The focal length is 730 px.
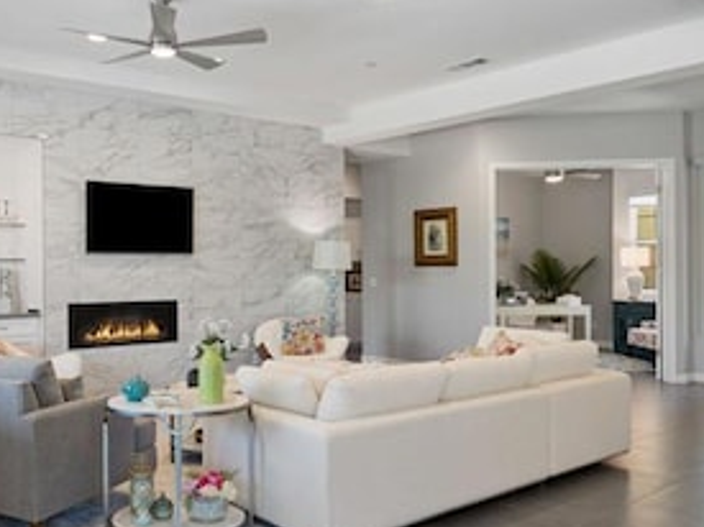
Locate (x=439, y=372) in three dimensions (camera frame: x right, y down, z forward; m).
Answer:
(0.42, 0.57, 3.89)

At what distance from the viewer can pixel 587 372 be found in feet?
16.5

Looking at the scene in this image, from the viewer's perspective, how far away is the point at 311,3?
505 cm

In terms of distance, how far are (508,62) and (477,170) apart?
2.41 metres

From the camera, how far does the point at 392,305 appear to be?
10071 millimetres

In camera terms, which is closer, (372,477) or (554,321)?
(372,477)

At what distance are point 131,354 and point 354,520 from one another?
13.2 feet

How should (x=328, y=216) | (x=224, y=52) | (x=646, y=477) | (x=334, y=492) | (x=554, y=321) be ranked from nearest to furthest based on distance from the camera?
(x=334, y=492), (x=646, y=477), (x=224, y=52), (x=328, y=216), (x=554, y=321)

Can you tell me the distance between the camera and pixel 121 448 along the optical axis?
3.97 m

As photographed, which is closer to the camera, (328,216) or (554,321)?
(328,216)

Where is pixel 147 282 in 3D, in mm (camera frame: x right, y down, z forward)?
(-2044, 192, 6941)

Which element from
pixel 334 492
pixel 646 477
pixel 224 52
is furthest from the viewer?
pixel 224 52

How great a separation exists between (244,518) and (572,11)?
4110mm

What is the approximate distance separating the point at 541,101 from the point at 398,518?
4.47 metres

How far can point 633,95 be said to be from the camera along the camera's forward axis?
8.06 metres

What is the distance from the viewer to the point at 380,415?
11.7 ft

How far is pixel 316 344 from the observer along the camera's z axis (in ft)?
21.3

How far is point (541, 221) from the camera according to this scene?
488 inches

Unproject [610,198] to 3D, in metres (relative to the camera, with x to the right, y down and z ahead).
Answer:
(3.77, -0.97, 11.74)

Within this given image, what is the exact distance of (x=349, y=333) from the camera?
11.9m

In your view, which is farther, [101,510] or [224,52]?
[224,52]

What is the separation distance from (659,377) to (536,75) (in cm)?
417

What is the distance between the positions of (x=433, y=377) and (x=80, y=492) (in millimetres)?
1898
